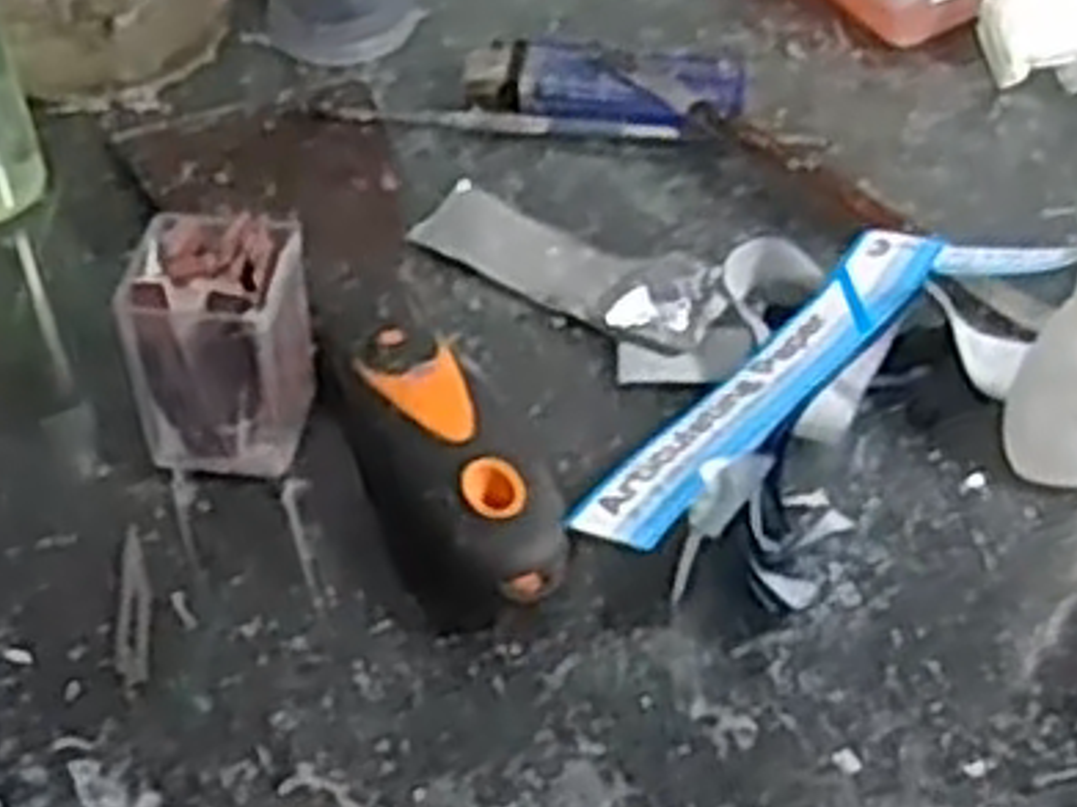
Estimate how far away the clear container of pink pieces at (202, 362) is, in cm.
38.8
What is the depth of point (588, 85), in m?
0.491
